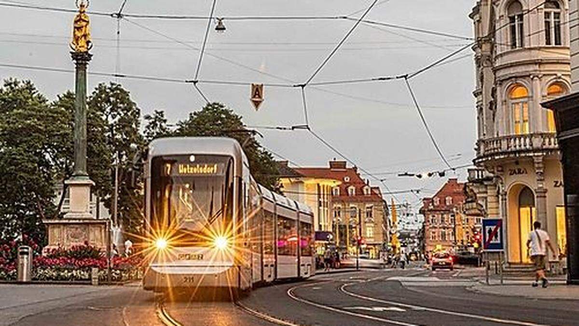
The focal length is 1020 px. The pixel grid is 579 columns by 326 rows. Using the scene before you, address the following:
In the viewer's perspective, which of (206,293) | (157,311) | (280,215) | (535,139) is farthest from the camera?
(535,139)

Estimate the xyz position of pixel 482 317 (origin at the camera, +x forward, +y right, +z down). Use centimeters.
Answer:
(1817, 344, 275)

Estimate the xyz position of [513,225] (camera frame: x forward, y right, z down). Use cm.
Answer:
(4884, 1073, 298)

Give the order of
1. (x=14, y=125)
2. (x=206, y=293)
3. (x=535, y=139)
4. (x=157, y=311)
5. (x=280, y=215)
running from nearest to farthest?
1. (x=157, y=311)
2. (x=206, y=293)
3. (x=280, y=215)
4. (x=535, y=139)
5. (x=14, y=125)

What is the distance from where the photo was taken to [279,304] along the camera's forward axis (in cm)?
2394

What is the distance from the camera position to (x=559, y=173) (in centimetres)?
4672

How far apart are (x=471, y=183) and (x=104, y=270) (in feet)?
94.1

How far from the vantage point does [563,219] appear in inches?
1800

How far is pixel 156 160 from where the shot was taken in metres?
24.7

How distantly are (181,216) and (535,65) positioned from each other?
26884mm

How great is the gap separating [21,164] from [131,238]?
31.4ft

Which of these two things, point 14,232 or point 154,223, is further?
point 14,232

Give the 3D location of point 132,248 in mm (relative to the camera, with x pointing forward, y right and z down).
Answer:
(58406, -8992, 4890)

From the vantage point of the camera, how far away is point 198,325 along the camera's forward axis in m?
17.3

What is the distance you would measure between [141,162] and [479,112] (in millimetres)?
41507

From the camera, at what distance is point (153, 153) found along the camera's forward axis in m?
24.9

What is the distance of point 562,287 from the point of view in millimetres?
30531

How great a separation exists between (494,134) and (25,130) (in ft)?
108

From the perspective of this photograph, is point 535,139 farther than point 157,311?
Yes

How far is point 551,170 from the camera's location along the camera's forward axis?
46.8 meters

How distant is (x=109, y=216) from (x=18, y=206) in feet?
31.9

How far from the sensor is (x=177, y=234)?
24.1 metres

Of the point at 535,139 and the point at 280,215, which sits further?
the point at 535,139
